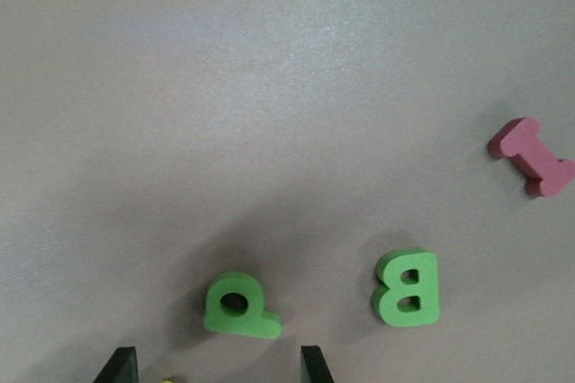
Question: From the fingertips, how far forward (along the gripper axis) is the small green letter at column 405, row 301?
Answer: About 0.008 meters.

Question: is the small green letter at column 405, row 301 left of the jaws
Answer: Nope.

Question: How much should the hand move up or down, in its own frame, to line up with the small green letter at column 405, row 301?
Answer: 0.022 meters up.

